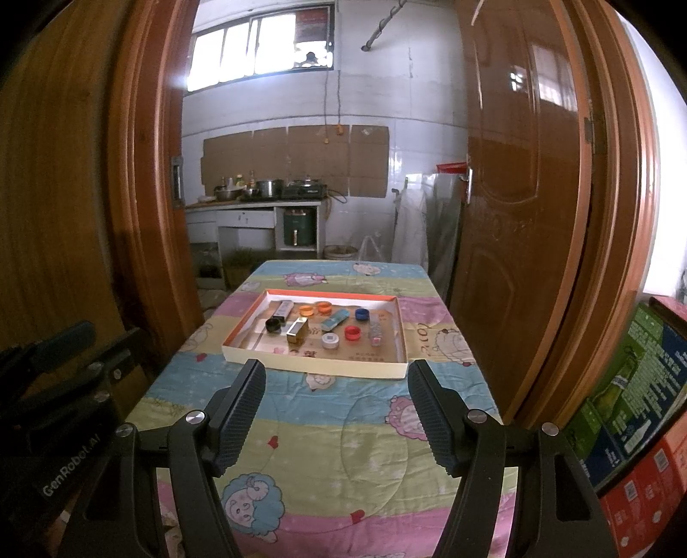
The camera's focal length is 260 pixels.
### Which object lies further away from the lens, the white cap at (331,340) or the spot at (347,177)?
The spot at (347,177) is more distant.

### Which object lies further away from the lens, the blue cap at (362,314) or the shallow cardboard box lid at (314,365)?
The blue cap is more distant.

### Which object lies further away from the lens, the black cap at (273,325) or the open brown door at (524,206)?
The open brown door is more distant.

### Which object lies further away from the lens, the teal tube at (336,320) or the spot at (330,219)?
The spot at (330,219) is more distant.

